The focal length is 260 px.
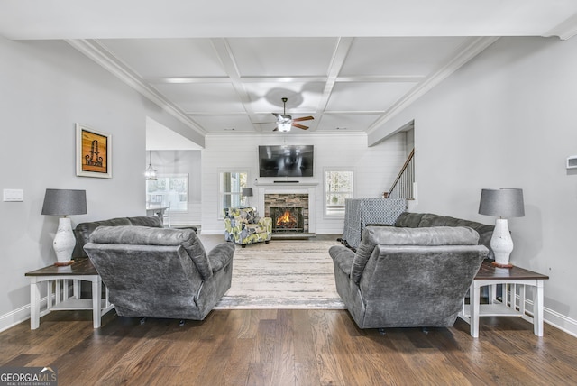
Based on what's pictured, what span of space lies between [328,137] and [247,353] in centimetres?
644

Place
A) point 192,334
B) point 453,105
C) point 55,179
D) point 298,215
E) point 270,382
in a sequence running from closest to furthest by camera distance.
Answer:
point 270,382 → point 192,334 → point 55,179 → point 453,105 → point 298,215

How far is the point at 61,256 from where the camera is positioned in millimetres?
2465

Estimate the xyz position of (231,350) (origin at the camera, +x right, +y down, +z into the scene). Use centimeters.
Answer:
(-44, 120, 200)

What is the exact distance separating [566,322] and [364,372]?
192 centimetres

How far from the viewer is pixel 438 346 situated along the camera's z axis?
6.68ft

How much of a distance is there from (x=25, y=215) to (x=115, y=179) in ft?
4.40

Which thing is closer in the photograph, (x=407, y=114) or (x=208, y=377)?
(x=208, y=377)

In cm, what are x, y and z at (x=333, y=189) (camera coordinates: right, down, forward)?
(130, -9, 760)

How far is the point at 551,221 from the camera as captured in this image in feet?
7.76

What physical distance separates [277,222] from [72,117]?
17.8 feet

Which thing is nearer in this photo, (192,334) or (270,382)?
(270,382)

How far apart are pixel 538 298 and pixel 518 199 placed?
827mm

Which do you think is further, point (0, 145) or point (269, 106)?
point (269, 106)

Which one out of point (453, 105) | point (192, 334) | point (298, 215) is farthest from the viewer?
point (298, 215)

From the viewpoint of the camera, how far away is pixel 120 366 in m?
1.80

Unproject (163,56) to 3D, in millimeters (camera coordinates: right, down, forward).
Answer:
(-1599, -1749, 3352)

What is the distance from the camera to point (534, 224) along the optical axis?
251cm

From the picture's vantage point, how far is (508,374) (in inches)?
67.7

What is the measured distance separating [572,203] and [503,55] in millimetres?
1700

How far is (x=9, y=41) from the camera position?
236 centimetres

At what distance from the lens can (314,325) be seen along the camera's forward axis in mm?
2373

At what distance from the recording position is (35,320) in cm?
229
